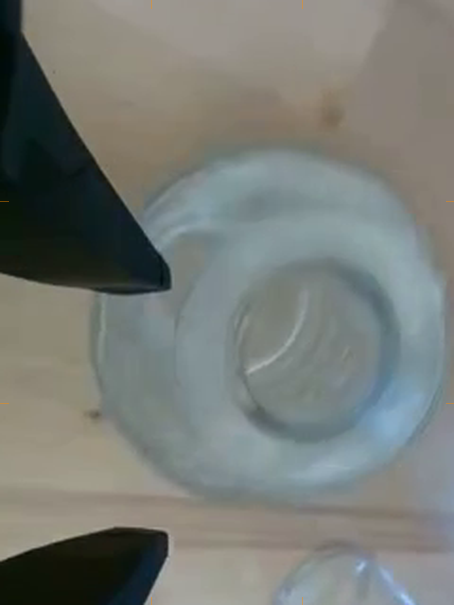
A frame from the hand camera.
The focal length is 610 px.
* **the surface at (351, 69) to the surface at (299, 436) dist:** 5.2 inches
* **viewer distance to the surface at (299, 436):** 9.3 inches
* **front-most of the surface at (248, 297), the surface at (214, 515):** the surface at (248, 297)
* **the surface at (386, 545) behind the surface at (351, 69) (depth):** 4.0 inches
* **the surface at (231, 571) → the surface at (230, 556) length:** 0.4 inches
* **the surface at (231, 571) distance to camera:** 10.0 inches
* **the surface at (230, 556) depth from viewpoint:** 9.9 inches
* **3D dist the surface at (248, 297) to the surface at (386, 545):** 6.8 inches
